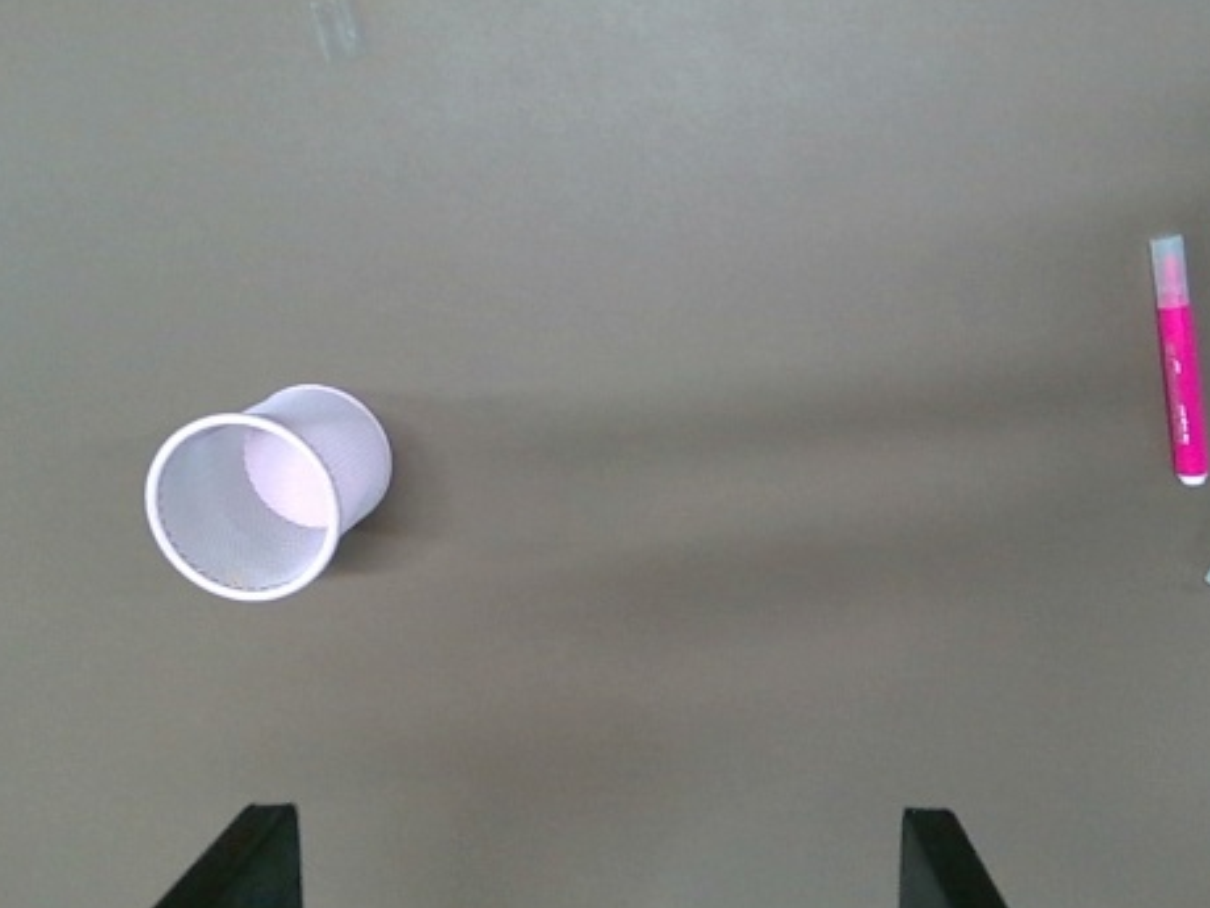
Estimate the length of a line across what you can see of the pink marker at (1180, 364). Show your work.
Physical size ≈ 13.1 cm
Opposite edges: (1167, 239), (1194, 485)
Size in the image = sqrt((1194 - 1167)^2 + (485 - 239)^2) = 247 px
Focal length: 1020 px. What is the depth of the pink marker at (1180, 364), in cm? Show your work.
Depth = focal length * physical size / size in the image = 1020 * 13.1 / 247 = 54.1 cm
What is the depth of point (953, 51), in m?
0.495
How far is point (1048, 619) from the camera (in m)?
0.568
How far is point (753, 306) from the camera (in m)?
0.530
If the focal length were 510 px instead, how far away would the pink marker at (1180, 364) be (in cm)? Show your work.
Depth = focal length * physical size / size in the image = 510 * 13.1 / 247 = 27.0 cm
